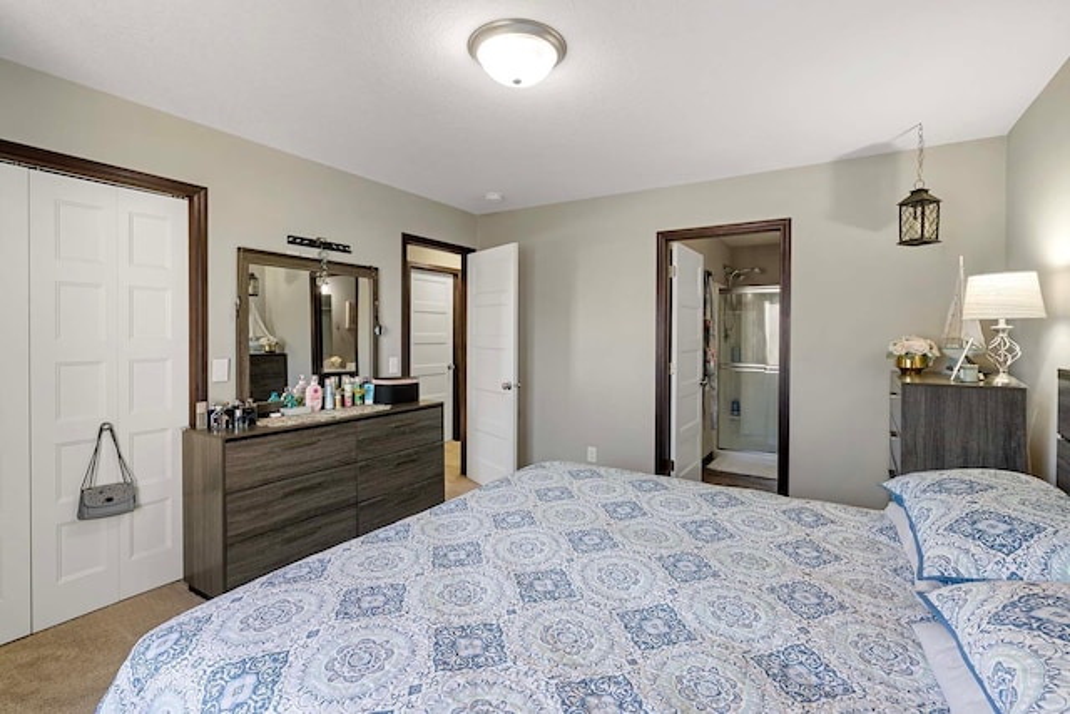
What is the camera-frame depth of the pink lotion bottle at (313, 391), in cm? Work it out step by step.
Edges: (313, 374), (313, 412)
Real size across the line of sight ≈ 23.3 cm
Size in pixels = 412 - 374 = 38 px
Focal length ≈ 520 px
Depth = focal length * real size / size in pixels = 520 * 23.3 / 38 = 318.8 cm
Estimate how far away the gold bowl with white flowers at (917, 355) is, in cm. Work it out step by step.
Edges: (889, 355), (940, 355)
Real size across the line of sight ≈ 26.3 cm
Size in pixels = 940 - 889 = 51 px
Depth = focal length * real size / size in pixels = 520 * 26.3 / 51 = 268.2 cm
